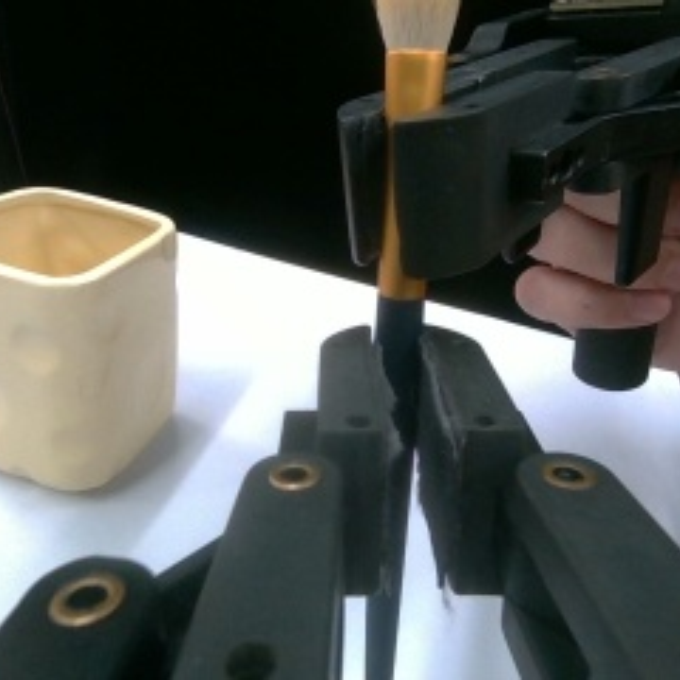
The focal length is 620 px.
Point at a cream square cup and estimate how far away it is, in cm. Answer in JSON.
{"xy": [80, 344], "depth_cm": 23.0}
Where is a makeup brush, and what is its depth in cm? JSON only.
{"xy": [400, 327], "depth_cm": 8.8}
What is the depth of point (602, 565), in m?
0.047
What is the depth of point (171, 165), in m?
1.045
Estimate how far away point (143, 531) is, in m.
0.265
